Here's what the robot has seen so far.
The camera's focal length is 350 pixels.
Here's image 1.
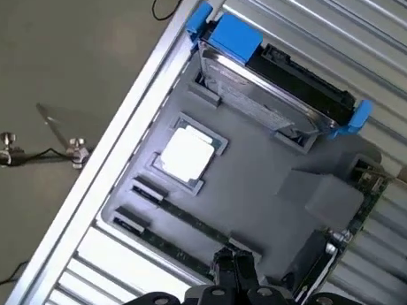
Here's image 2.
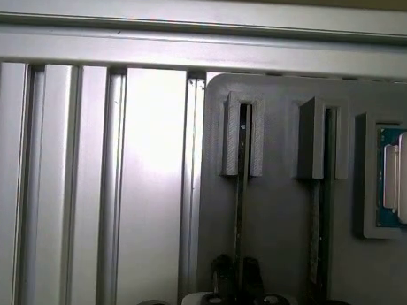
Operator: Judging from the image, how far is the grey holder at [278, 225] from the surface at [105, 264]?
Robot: 87 mm
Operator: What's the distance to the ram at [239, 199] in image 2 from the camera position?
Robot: 163 mm
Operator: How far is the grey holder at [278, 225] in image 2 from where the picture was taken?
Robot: 166 mm
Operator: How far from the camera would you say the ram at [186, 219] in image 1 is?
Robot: 339 mm
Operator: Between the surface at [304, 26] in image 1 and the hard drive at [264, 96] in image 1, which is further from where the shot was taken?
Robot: The surface at [304, 26] in image 1
